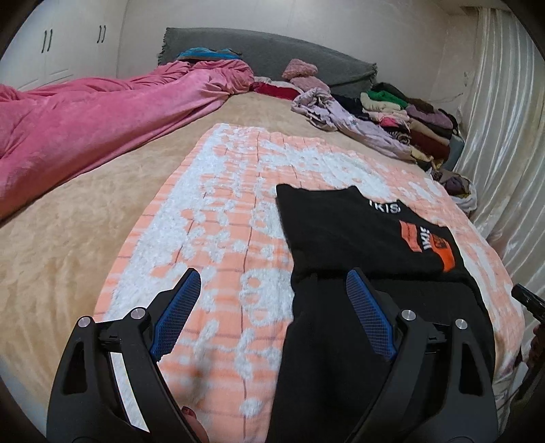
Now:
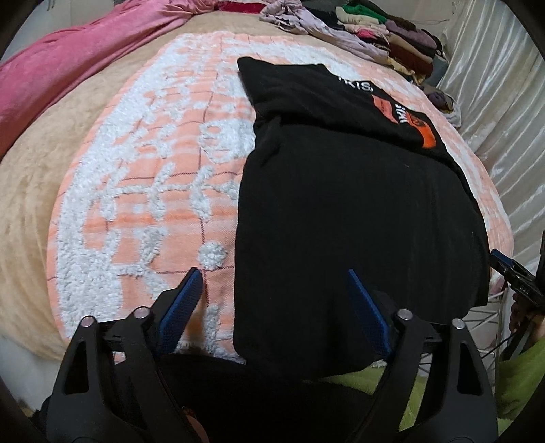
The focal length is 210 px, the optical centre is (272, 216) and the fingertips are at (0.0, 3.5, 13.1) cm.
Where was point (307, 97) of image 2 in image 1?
[343, 248]
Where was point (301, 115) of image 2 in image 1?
[336, 270]
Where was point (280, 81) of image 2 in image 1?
[317, 224]
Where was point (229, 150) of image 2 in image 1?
[269, 310]
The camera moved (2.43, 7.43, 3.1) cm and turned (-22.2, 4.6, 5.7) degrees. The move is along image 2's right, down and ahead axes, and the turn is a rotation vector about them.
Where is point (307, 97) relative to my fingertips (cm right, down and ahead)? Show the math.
Same point in image 1: (343, 248)
Lens distortion: too large to triangulate
Estimated depth: about 22.0 cm
Right of the camera: about 4.2 cm
Down from the camera: about -14.3 cm
Offset = (right, down, depth) - fingertips = (4.2, -14.3, 22.0) - (0.0, 3.5, 13.1) = (4.2, -17.8, 8.9) cm
Between the fingers? no
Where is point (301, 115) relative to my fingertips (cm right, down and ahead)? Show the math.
Same point in image 1: (336, 270)
Lens distortion: too large to triangulate
Estimated depth: about 20.7 cm
Right of the camera: about 3.1 cm
Down from the camera: about -11.0 cm
Offset = (right, down, depth) - fingertips = (3.1, -11.0, 20.7) - (0.0, 3.5, 13.1) = (3.1, -14.5, 7.6) cm
Between the fingers? no
